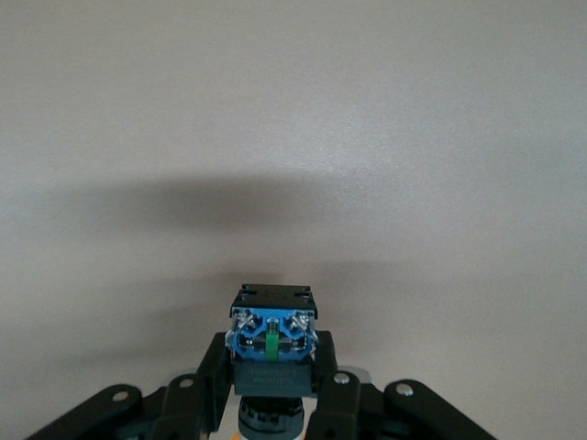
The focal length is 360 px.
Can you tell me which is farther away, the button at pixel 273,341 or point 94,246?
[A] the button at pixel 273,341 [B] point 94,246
[B]
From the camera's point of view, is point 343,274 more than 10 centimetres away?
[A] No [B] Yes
[B]
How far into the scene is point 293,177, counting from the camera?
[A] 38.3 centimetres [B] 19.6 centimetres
[B]
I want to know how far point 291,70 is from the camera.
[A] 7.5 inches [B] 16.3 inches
[A]
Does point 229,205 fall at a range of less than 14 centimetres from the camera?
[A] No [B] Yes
[A]
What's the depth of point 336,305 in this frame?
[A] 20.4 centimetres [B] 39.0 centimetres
[A]
